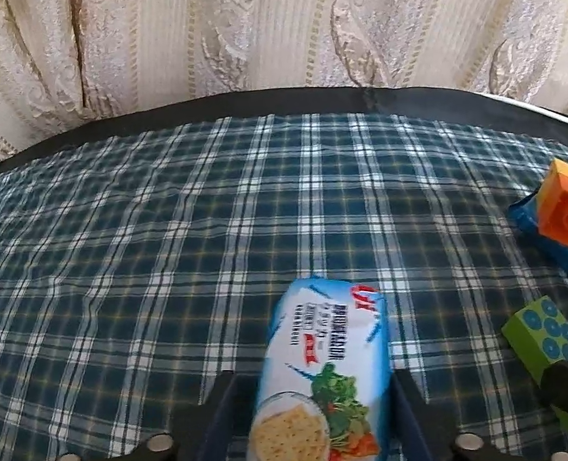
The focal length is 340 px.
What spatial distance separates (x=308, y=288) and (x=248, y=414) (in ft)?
0.175

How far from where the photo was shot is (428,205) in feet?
0.610

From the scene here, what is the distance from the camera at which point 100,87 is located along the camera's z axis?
0.301m

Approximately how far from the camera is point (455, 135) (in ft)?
0.832

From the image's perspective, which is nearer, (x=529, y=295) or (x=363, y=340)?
(x=363, y=340)

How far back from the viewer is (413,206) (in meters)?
0.186

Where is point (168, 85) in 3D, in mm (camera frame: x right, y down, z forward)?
(-122, -155, 315)

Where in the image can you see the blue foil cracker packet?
[323, 420]

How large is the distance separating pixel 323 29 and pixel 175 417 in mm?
324

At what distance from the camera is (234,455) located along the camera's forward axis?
99 mm

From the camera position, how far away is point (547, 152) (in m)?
0.245

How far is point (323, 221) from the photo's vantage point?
0.182m

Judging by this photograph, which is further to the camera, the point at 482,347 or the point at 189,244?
the point at 189,244

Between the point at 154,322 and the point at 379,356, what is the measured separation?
0.334 ft

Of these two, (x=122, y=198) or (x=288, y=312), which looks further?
(x=122, y=198)

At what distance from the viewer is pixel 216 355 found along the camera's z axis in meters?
0.130

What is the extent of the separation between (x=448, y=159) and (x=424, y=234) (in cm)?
9.0

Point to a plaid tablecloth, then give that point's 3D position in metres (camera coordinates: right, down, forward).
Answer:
(98, 246), at (-0.116, 0.005, 0.186)

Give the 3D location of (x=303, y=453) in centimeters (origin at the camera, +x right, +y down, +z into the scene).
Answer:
(0.5, 6.4, 8.1)
